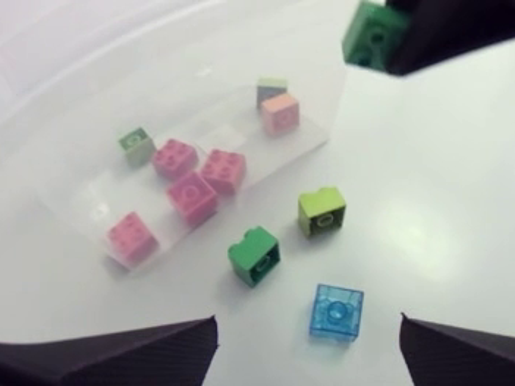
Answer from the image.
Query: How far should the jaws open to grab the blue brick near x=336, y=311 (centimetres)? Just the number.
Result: 3.3
